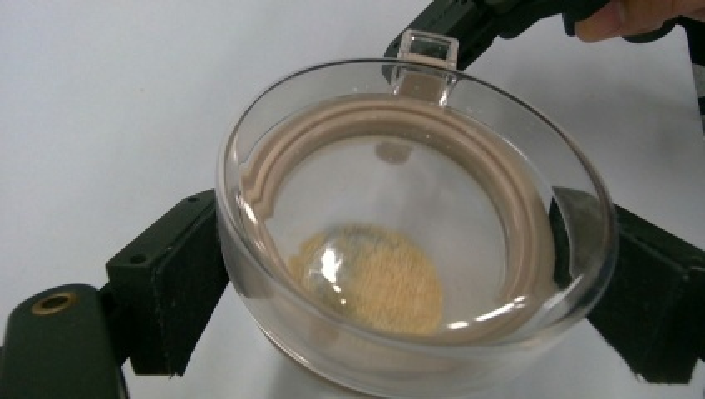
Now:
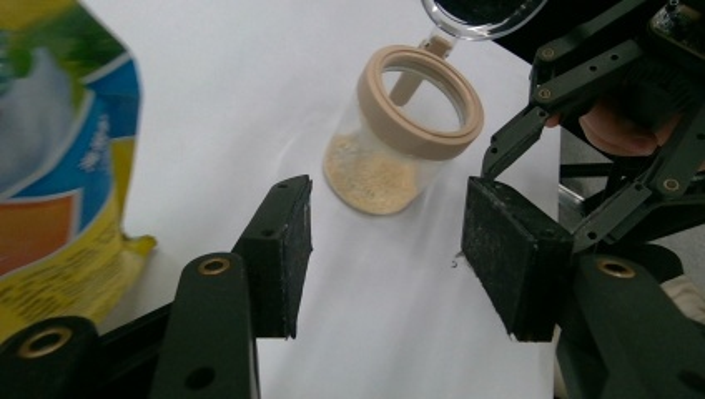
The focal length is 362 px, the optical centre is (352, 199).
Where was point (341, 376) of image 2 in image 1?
out of view
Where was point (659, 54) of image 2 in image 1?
out of view
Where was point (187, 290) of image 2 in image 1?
on the gripper
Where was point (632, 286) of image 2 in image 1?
on the gripper
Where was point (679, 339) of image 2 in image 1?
on the gripper
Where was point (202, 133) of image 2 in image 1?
hidden
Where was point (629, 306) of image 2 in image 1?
on the gripper
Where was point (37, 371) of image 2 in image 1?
on the gripper
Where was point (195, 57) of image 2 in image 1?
[73, 165]
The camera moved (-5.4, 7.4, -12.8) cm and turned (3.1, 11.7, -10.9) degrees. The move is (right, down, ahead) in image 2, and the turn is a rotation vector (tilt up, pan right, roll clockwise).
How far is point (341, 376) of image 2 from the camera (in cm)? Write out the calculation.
Same point in image 1: out of view, so can't triangulate
Depth by eye ≈ 21.3 cm
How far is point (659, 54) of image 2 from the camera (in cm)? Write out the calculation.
Same point in image 1: out of view, so can't triangulate
Depth by eye ≈ 15.8 cm
